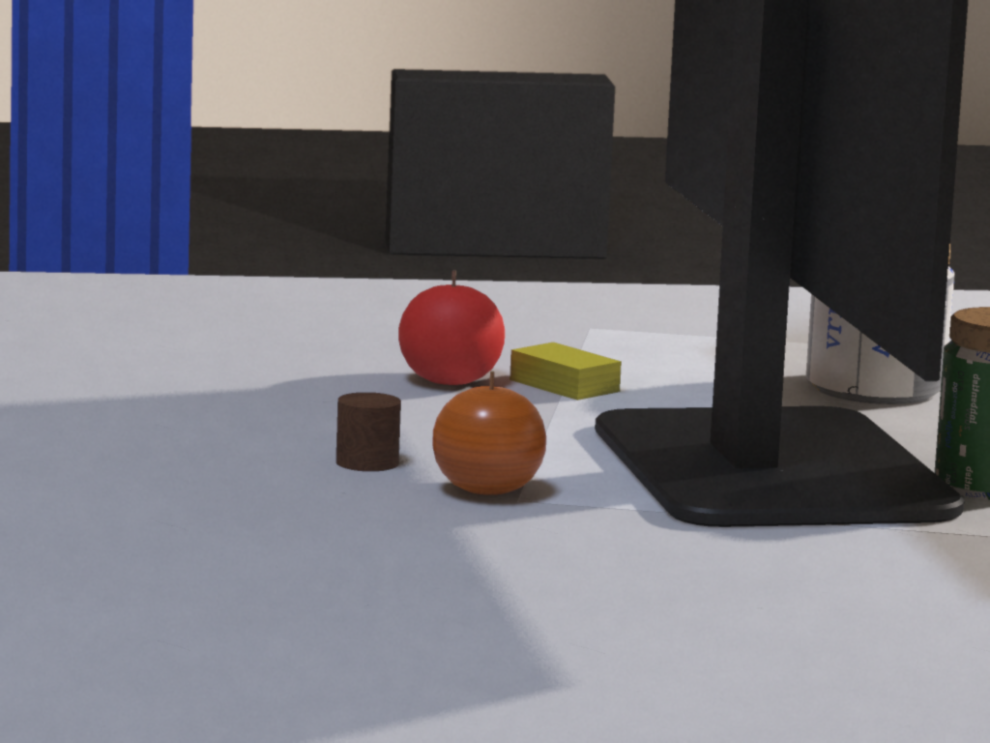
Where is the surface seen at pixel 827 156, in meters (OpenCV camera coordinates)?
(0.181, -0.117, 1.875)

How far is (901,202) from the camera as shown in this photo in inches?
69.07

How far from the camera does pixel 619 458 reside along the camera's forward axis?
2.002 metres

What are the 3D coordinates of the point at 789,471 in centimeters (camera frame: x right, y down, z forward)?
(16.7, 5.7, 195.9)

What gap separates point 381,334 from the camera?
7.500 feet

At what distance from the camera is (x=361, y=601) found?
1.727 m

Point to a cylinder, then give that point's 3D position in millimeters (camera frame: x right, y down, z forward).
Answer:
(368, 431), at (-71, 34, 1954)

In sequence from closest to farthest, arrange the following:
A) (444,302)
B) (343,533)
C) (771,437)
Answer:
(343,533) < (771,437) < (444,302)

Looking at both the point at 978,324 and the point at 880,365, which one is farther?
the point at 880,365

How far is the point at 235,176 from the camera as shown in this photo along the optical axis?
6022 millimetres

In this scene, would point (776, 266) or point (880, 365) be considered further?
point (880, 365)

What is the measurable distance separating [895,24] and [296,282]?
75.8 cm

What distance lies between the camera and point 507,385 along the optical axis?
2.166 m

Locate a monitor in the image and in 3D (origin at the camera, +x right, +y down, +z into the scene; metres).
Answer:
(822, 222), at (0.179, -0.082, 1.884)

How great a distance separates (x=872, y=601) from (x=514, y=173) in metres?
3.695

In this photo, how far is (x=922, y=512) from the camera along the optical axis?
1901mm

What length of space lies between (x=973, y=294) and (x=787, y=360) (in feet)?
0.892

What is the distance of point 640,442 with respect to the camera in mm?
2006

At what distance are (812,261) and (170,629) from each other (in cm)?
44.5
